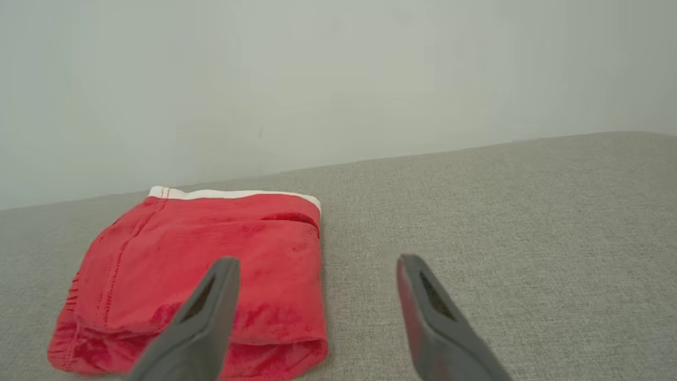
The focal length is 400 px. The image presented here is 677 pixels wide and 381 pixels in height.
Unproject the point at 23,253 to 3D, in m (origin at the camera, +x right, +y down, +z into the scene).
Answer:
(-0.298, 0.058, 0.352)

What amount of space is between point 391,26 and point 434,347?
529mm

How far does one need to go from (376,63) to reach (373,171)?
214 mm

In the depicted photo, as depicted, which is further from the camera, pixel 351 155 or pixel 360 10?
pixel 351 155

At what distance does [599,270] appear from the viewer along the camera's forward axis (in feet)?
0.78

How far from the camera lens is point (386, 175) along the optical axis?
1.307ft

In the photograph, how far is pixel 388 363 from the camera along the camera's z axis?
0.20 meters

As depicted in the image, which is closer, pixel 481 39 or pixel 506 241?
pixel 506 241

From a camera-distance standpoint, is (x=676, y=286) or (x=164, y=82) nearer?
(x=676, y=286)

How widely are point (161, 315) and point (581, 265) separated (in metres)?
0.25

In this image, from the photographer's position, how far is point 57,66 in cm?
58.1

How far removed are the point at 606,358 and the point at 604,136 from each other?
0.33 m

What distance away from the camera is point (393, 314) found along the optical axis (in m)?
0.23

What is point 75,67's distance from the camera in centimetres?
58.1

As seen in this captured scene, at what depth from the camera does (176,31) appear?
1.829ft

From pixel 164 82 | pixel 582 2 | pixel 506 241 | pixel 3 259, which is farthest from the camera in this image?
pixel 164 82

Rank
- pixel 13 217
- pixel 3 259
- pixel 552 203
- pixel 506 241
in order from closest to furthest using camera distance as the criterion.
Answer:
pixel 506 241
pixel 552 203
pixel 3 259
pixel 13 217

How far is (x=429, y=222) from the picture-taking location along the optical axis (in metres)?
0.30

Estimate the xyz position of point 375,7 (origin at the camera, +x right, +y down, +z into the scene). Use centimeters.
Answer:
(4.6, -22.9, 53.7)

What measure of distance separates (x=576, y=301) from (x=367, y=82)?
428 millimetres

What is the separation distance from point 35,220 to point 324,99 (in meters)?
0.39

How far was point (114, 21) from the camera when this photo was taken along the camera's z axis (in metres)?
0.56

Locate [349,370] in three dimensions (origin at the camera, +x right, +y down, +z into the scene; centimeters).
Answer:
(0.6, 9.5, 19.7)
